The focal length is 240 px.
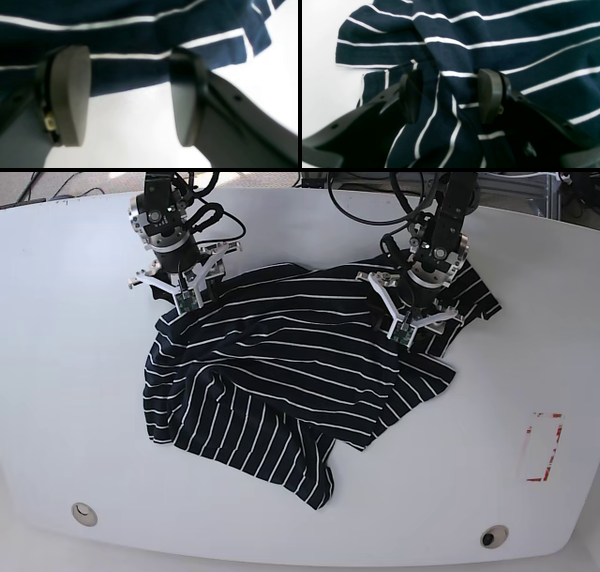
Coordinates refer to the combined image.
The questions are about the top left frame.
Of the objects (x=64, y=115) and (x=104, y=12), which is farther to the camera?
(x=104, y=12)

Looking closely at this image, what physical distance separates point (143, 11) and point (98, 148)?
88mm

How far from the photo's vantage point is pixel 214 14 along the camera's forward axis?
141 mm

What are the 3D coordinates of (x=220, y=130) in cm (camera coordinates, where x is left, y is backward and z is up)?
(-2.3, -7.9, -1.5)

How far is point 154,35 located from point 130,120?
0.055m

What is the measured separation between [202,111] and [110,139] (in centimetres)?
7.7

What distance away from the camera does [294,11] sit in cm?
18.8

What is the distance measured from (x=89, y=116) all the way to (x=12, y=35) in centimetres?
6.3

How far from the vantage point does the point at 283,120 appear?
18.2cm

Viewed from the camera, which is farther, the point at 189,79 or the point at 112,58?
the point at 112,58

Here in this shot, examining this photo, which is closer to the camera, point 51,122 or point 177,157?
point 51,122

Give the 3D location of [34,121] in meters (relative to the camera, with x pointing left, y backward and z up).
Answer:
(0.040, -0.079, -0.013)

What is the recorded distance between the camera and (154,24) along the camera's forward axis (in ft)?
0.462

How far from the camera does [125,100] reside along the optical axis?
0.148 meters

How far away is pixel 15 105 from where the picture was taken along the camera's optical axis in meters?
0.073

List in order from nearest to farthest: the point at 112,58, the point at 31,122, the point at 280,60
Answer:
the point at 31,122, the point at 112,58, the point at 280,60

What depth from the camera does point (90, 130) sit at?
14.2cm

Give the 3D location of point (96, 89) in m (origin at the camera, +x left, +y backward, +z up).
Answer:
(0.030, -0.131, -0.003)

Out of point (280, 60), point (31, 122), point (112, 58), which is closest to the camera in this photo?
point (31, 122)

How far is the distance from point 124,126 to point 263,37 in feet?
0.349

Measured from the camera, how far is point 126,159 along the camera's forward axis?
0.487 feet

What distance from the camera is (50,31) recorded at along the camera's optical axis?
124mm
